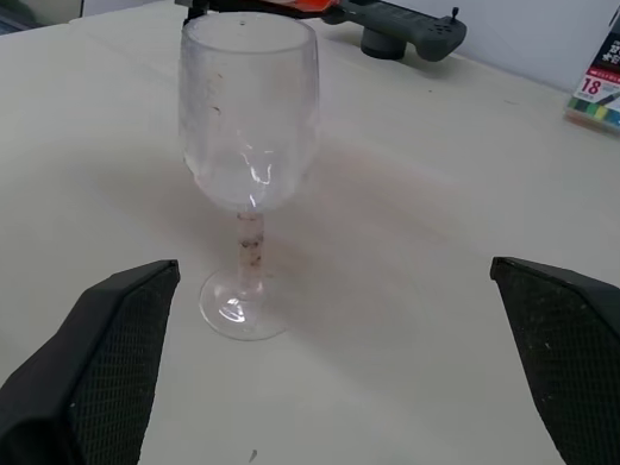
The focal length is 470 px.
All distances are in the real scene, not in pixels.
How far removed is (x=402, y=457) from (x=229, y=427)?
90 millimetres

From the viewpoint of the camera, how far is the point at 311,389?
0.26m

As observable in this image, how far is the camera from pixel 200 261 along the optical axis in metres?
0.33

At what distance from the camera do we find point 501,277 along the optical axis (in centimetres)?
10.2

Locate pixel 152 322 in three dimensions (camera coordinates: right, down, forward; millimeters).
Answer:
(-29, 17, 85)

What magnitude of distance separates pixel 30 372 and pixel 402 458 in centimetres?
21.9

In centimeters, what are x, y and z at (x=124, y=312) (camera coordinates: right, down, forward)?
(-2.9, 1.3, 7.2)

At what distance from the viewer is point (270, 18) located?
0.733 feet

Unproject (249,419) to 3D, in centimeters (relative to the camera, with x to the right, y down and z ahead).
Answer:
(-3.2, 9.9, 24.4)

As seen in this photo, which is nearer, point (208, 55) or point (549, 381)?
point (549, 381)

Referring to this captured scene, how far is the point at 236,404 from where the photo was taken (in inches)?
9.83

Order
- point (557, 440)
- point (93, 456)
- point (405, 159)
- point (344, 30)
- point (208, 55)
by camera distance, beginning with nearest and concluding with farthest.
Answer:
point (93, 456), point (557, 440), point (208, 55), point (405, 159), point (344, 30)

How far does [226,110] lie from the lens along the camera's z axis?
0.665ft

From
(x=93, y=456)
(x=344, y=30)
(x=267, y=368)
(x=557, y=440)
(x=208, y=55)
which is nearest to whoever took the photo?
(x=93, y=456)

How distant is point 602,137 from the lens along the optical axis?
56.1 centimetres

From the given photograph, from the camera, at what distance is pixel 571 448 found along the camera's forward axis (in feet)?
0.25

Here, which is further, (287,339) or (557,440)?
(287,339)

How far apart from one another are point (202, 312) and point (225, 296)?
1.9cm

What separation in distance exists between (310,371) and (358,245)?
120 millimetres

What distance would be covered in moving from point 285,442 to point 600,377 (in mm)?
196

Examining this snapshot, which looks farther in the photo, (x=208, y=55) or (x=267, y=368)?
(x=267, y=368)

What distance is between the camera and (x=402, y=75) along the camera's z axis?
634mm

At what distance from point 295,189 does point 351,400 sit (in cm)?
12.1
